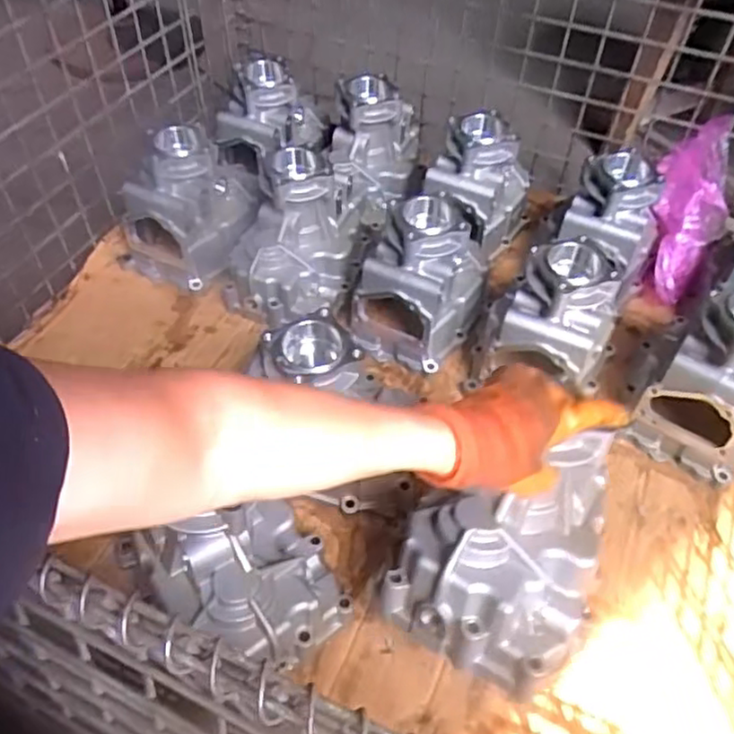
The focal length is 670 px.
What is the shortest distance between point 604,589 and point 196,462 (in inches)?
22.69

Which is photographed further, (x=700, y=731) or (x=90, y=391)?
(x=700, y=731)

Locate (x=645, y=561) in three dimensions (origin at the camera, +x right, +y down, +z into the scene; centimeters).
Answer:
(32.2, 22.5, 77.1)

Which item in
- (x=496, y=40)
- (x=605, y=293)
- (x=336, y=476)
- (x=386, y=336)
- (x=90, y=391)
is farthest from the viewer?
(x=496, y=40)

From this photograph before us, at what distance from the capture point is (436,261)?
88.7cm

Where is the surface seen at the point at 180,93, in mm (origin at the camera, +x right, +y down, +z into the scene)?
(-310, -455, 1112)

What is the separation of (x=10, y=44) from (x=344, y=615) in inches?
30.14

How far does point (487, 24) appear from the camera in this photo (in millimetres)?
1092

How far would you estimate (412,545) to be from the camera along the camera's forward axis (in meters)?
0.58

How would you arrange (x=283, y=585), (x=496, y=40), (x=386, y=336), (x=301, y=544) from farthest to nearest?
(x=496, y=40) → (x=386, y=336) → (x=301, y=544) → (x=283, y=585)

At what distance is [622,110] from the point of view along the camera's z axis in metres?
1.07

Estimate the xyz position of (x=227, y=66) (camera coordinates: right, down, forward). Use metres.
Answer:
(-0.254, -0.545, 1.212)

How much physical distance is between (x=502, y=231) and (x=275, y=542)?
66.5 cm

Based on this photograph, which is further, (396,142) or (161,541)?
(396,142)

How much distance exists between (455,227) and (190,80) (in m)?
0.56

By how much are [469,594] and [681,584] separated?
344 mm

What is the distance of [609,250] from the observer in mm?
967

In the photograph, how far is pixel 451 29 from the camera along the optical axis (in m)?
1.14

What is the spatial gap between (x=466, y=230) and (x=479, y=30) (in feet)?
1.51

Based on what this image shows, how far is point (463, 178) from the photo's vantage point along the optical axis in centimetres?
100.7

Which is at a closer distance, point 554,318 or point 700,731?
point 700,731

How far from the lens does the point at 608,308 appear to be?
90.8 centimetres

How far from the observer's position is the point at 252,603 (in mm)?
610
